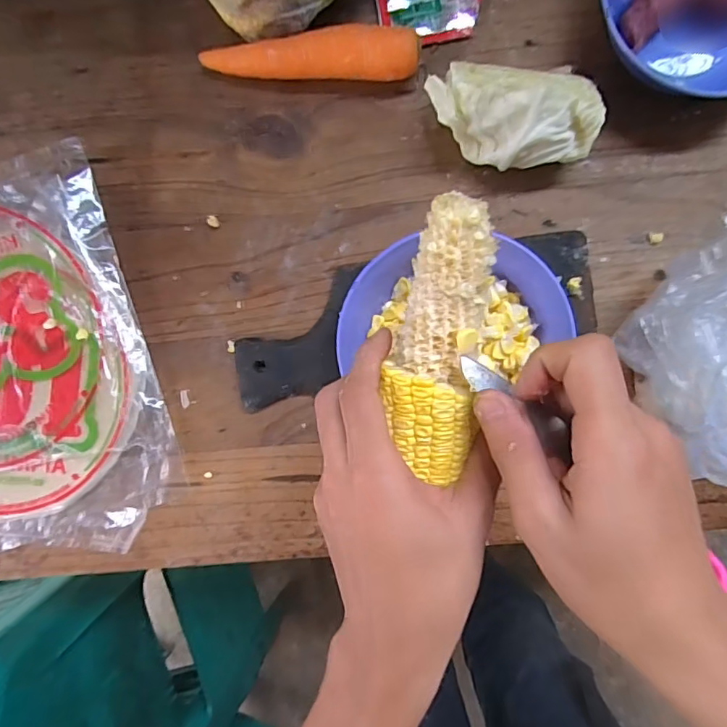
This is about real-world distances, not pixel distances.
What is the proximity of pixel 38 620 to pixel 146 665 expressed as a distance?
0.732ft

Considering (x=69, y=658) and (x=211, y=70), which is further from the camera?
(x=69, y=658)

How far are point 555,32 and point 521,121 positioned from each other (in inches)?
4.81

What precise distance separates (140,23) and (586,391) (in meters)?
0.44

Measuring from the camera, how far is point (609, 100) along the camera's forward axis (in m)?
0.40

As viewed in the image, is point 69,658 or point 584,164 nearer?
point 584,164

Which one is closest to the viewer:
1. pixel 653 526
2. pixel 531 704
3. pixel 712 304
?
pixel 653 526

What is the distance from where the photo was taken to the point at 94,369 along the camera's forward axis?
398mm

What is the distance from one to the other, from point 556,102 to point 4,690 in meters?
0.69

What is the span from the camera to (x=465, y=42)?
0.40 m

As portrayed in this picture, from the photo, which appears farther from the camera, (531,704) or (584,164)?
(531,704)

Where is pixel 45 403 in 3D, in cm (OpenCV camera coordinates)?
(-24.2, 3.1, 40.1)

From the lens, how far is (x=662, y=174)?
395 mm

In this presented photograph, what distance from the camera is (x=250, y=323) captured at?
15.76 inches

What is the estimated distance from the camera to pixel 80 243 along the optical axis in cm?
39.7

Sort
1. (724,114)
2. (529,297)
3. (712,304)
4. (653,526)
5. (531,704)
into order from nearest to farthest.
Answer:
(653,526), (712,304), (529,297), (724,114), (531,704)

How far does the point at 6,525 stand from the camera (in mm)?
406

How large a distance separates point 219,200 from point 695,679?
39.9 cm

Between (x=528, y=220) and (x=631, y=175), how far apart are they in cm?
7.9

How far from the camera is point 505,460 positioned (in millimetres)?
222

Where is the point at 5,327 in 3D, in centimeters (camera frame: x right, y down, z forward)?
(-27.1, -2.7, 39.9)

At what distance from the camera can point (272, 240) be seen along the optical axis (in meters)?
0.41

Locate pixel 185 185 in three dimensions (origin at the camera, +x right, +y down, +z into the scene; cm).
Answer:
(-13.9, -13.9, 41.2)
